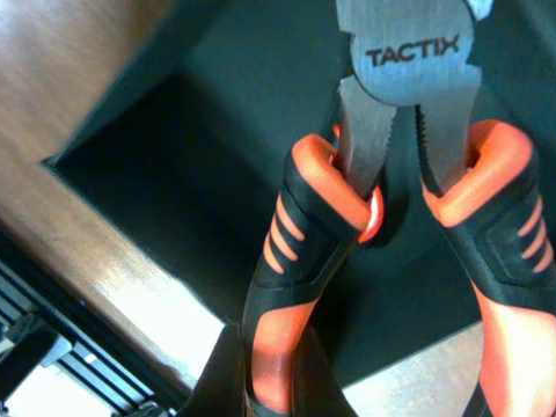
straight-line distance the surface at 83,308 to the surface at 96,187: 7.2in.
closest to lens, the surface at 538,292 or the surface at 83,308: The surface at 538,292.
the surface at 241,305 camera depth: 8.8in.
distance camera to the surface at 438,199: 3.0in.
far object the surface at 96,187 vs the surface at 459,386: The surface at 459,386.
